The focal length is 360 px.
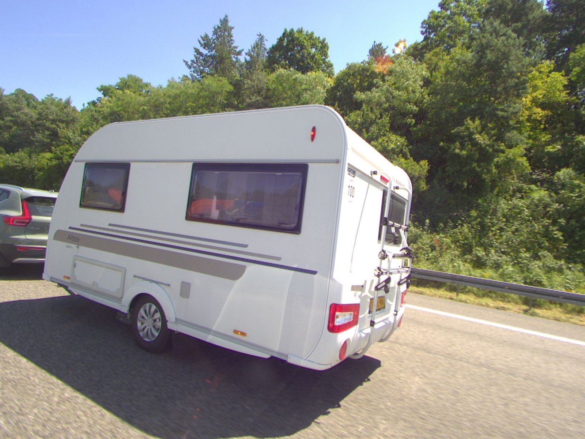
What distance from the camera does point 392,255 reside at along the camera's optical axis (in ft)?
8.50

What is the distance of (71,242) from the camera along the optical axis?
5933mm

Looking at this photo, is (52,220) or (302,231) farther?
(52,220)

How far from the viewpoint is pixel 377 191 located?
110 inches

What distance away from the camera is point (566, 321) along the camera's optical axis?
9830 mm

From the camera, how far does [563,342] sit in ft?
23.2

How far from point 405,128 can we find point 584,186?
16276 mm

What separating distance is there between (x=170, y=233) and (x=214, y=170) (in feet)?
2.69

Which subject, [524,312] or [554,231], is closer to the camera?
[524,312]

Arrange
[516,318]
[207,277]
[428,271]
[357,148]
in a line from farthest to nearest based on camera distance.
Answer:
[516,318] → [207,277] → [357,148] → [428,271]

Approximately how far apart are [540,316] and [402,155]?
10.2 metres

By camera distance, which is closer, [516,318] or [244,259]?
[244,259]

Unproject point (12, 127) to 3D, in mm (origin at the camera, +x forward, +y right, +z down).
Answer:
(52295, -40436, -12708)

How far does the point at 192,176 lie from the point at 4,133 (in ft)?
206

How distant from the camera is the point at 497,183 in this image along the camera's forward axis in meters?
18.4

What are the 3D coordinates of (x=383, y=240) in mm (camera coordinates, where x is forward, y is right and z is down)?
(2740, 690, 155)

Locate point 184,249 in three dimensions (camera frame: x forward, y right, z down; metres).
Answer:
(3.63, -1.09, 0.29)

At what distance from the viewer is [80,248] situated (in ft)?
19.7

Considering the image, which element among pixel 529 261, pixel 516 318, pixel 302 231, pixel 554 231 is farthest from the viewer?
pixel 554 231

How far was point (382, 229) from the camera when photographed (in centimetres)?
275

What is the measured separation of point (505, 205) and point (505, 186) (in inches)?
126

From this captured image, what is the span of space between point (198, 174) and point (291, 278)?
148 cm

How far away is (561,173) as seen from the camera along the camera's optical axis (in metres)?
16.3
